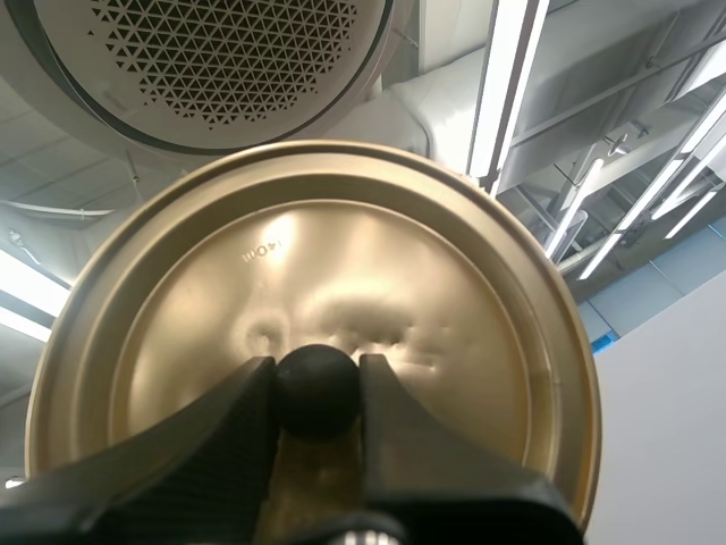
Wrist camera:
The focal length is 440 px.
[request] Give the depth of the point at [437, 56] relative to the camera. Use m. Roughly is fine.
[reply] 2.1
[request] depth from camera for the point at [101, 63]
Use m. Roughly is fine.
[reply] 0.9
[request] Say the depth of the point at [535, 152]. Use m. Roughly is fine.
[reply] 2.3
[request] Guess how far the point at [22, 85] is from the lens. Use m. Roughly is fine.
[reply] 0.9
